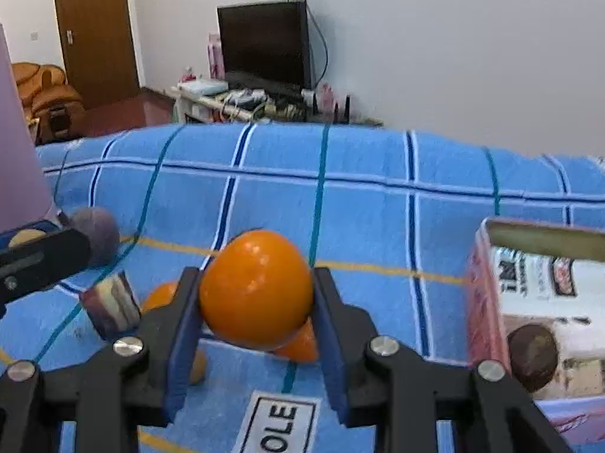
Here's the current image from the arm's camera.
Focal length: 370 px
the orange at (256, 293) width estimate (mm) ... 33
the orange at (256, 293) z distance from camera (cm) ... 9.7
